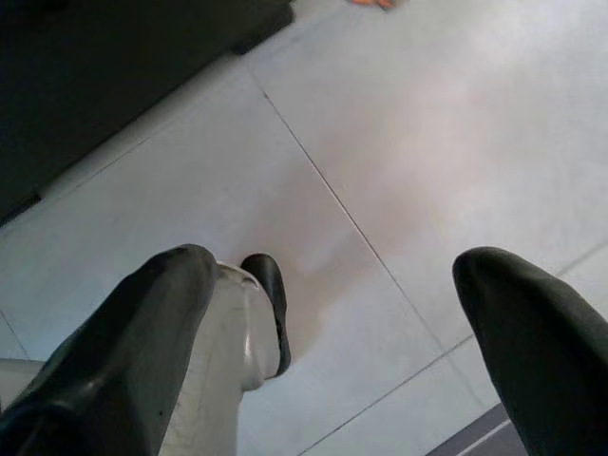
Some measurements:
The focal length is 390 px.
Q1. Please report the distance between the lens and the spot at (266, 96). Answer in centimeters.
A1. approximately 62.1 cm

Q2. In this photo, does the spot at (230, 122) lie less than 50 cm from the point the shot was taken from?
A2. no

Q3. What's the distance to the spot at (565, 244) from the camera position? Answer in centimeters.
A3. approximately 60.6 cm

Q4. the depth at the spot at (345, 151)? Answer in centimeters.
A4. approximately 61.1 cm

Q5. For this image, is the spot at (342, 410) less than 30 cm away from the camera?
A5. no

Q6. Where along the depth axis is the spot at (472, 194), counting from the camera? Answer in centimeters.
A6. approximately 60.7 cm

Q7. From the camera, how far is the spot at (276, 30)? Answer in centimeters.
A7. approximately 61.5 cm

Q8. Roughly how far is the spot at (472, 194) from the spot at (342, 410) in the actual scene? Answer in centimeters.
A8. approximately 39.6 cm

